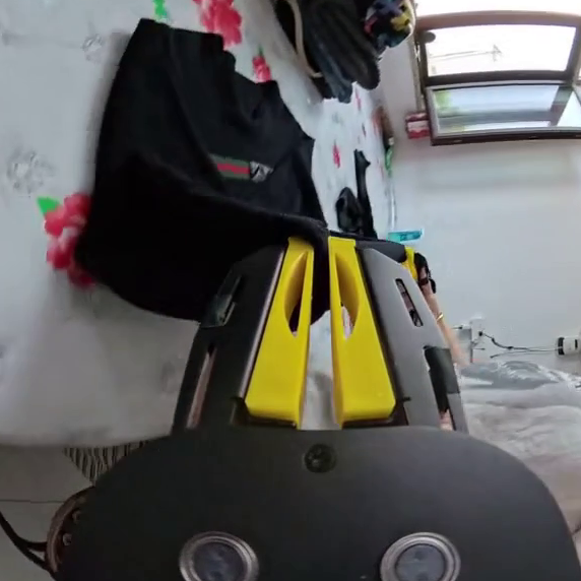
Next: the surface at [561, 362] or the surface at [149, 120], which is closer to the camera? surface at [149, 120]
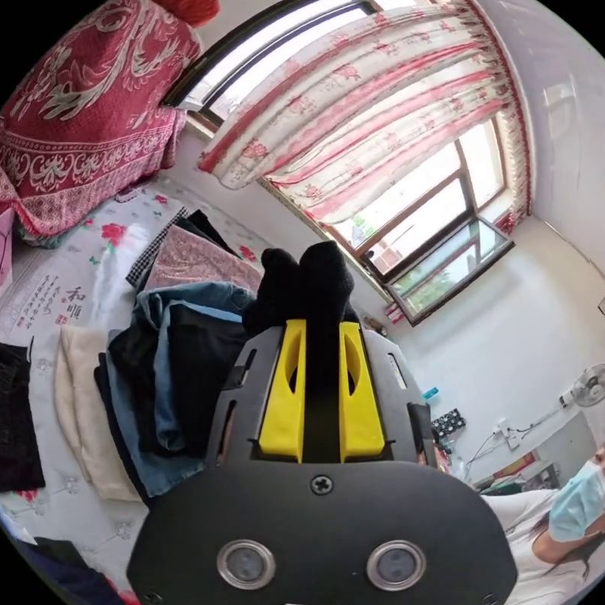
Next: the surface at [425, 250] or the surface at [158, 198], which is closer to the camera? surface at [158, 198]
